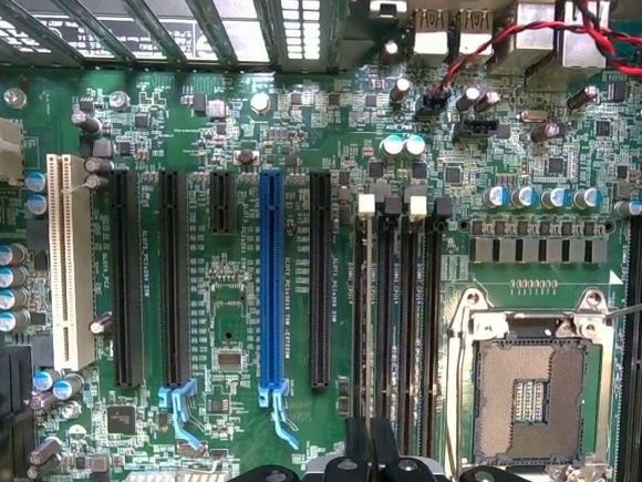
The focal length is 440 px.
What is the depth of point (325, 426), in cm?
19.7
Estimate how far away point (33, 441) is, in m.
0.191
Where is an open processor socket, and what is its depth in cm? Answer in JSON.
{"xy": [532, 400], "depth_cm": 20.0}
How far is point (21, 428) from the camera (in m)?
0.186
